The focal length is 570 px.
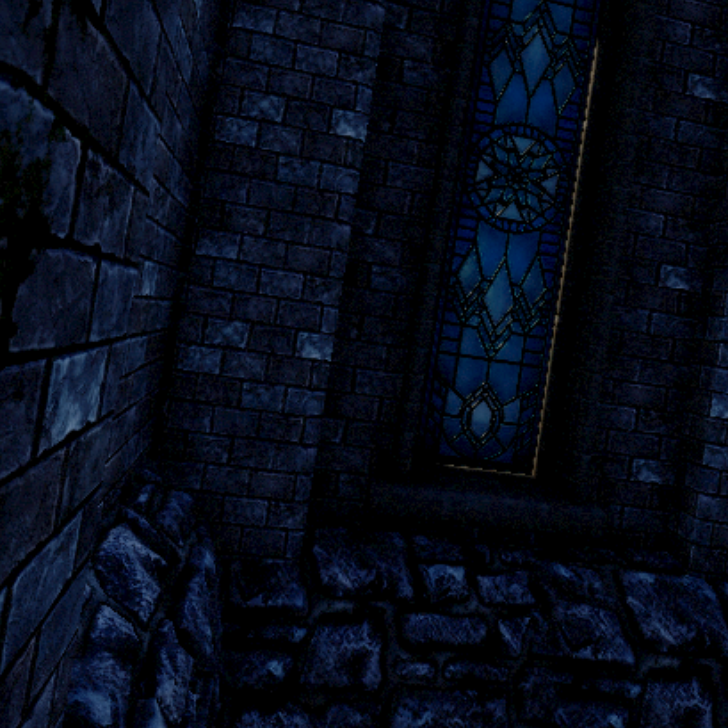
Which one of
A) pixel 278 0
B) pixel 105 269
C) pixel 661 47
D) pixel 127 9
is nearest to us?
pixel 127 9

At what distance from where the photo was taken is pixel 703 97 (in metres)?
4.31

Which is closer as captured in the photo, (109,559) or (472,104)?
(109,559)

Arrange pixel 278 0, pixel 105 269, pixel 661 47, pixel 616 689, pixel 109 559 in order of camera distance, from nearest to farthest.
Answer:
pixel 105 269 → pixel 109 559 → pixel 278 0 → pixel 616 689 → pixel 661 47

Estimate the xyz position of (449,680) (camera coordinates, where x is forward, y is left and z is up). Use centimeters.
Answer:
(382, -53, -195)

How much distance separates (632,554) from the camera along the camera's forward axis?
4516mm

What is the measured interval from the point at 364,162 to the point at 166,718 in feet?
10.9

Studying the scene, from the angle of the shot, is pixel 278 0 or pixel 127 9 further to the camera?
pixel 278 0

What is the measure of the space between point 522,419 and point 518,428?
0.25 ft

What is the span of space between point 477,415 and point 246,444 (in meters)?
1.87

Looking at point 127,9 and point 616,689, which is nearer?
point 127,9

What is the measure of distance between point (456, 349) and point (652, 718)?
2.65 m

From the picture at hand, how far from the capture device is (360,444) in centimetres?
416

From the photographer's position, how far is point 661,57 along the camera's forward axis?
422cm

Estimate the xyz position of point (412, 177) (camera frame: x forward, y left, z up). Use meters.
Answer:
(4.02, -0.35, 1.37)

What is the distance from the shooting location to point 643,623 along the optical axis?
13.4 ft

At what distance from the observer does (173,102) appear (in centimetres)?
271

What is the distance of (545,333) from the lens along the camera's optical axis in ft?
15.1

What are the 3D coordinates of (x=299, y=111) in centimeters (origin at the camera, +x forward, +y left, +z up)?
(357, 42, 167)

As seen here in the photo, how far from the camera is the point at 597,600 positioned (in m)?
4.18

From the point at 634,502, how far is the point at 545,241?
2.13 metres

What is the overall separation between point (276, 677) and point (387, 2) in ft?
14.8

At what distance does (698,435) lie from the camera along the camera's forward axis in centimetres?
441
